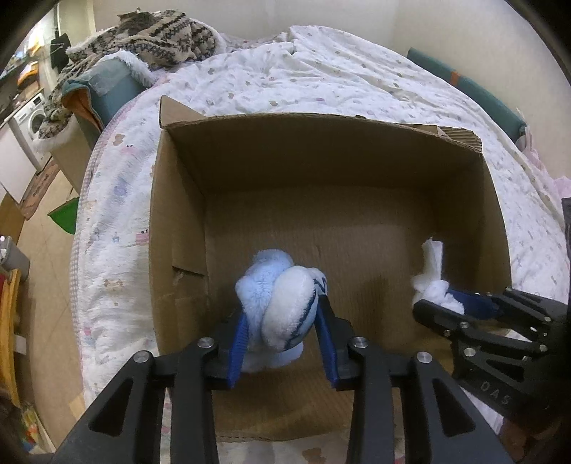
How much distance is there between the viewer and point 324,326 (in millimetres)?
91

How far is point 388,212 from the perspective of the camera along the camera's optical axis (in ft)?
0.734

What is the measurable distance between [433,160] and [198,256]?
23.1 cm

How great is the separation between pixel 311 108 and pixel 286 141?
0.382 metres

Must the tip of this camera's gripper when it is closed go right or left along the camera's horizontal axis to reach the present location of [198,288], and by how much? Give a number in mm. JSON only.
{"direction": "left", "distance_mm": 66}

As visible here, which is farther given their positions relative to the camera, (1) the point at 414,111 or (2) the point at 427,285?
(1) the point at 414,111

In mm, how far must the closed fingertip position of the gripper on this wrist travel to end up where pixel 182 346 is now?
67

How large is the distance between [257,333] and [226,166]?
0.123 m

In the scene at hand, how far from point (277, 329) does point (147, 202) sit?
243 millimetres

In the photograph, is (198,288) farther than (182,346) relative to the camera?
Yes

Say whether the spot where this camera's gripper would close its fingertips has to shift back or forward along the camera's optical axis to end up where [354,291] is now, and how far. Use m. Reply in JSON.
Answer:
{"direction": "forward", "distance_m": 0.070}

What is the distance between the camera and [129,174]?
0.804ft

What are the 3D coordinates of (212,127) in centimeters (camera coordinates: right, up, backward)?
(-4.2, 7.0, -11.4)

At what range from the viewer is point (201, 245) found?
7.20 inches

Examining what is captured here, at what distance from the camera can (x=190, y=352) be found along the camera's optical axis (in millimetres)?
69

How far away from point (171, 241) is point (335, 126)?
4.91 inches

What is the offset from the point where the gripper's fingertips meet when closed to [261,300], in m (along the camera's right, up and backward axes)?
(-0.010, 0.007, 0.026)

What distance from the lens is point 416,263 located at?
0.707 ft

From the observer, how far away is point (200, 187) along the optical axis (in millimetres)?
183

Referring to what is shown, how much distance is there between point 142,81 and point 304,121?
565 mm

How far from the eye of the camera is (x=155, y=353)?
16.6cm

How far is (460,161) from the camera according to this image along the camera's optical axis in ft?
0.520

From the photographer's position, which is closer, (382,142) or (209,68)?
(382,142)

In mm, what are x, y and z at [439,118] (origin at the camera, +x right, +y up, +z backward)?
(522, 414, -502)

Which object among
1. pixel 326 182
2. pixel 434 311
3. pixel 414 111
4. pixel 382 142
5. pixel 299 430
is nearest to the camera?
pixel 299 430

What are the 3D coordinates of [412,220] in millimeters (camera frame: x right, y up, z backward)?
(153, 26, -226)

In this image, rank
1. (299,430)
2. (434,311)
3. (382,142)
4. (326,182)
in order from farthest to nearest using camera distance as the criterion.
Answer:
(326,182), (382,142), (434,311), (299,430)
